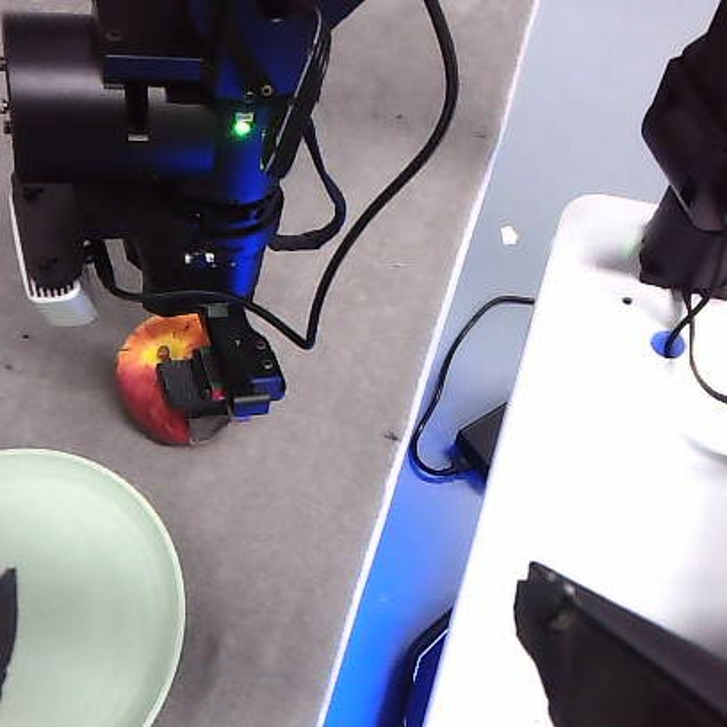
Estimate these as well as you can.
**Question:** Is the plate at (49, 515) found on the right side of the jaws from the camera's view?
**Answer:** No.

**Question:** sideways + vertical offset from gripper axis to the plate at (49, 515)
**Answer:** Left by 129 mm, down by 142 mm.

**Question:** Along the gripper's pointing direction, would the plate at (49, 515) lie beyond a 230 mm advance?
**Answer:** Yes.

